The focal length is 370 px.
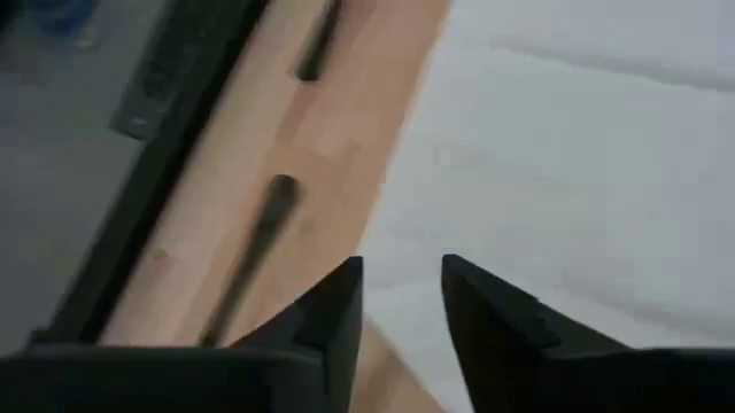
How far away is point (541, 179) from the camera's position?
0.196 m

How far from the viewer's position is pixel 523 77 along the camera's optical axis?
208 millimetres

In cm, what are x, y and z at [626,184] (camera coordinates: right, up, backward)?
(12.8, 1.3, -18.5)

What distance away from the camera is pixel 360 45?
0.240 m

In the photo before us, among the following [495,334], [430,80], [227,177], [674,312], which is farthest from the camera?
[227,177]

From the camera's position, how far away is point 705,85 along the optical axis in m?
0.183

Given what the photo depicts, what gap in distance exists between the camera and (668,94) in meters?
0.186

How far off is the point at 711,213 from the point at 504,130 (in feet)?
0.337

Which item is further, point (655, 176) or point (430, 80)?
point (430, 80)

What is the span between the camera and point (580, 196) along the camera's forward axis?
18.9cm

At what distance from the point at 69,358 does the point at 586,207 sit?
20.7 centimetres

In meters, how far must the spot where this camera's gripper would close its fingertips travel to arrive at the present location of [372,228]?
0.107

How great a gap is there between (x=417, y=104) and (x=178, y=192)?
17.3 centimetres

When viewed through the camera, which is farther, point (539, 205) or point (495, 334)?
point (539, 205)

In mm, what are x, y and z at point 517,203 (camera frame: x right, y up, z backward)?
(78, 3, -197)

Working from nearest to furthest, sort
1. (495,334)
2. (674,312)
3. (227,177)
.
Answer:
(495,334) → (674,312) → (227,177)

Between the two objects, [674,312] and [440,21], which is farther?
[440,21]

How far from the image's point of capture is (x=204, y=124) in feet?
0.845

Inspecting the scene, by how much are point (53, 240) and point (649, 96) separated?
1.773 meters

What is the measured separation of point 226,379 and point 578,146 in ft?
0.679

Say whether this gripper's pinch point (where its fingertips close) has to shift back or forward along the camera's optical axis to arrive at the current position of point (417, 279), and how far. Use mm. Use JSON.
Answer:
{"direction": "forward", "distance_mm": 95}

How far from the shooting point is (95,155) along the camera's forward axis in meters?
1.376

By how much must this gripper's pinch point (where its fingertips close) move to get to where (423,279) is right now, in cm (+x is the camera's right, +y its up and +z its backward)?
(1.9, -1.9, -9.4)

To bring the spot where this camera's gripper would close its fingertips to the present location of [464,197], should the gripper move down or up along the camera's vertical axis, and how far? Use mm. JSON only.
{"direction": "up", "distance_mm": 26}

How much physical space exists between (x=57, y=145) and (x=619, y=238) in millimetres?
1866

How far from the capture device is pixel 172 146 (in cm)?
24.7

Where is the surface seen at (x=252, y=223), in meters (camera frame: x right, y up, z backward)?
(-0.076, -0.008, -0.238)
